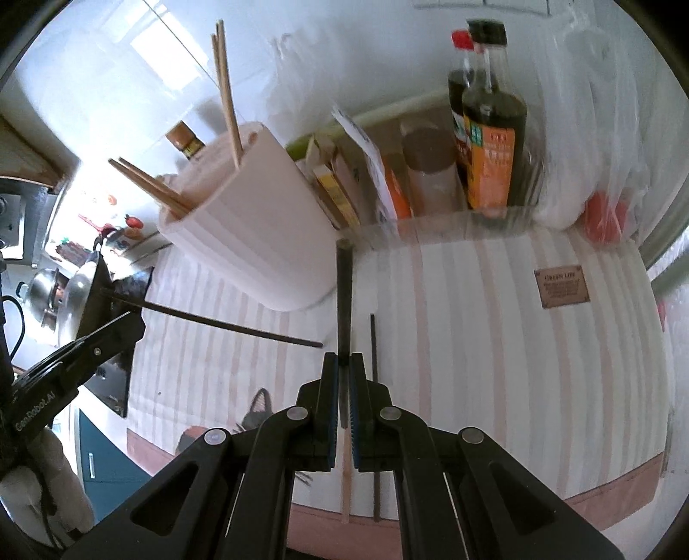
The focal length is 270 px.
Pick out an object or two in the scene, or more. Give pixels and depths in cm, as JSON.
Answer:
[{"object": "wooden stick", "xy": [346, 487], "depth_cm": 21.1}, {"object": "dark stick", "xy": [373, 345], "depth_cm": 26.4}, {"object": "striped mat", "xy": [495, 345], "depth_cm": 21.9}]

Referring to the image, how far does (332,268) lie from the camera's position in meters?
0.31

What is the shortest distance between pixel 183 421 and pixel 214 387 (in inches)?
3.61

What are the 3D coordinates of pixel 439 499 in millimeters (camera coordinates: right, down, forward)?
(21, 44, 42)

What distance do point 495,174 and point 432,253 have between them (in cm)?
11.4

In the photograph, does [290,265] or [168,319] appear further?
[168,319]

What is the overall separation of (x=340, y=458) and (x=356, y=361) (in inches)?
7.16

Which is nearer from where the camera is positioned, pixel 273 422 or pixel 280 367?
pixel 273 422

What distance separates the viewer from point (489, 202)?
25.6cm

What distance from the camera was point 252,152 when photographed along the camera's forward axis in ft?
0.61

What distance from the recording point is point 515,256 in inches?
9.49

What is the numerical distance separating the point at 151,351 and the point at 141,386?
0.08 meters

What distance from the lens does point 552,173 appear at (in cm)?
18.9

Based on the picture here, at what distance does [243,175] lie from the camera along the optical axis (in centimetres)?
18.4

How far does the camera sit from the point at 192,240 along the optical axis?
19.6 centimetres

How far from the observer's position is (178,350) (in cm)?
37.1

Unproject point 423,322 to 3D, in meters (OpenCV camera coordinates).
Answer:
(0.079, 0.028, 0.253)

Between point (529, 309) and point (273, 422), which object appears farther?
point (529, 309)
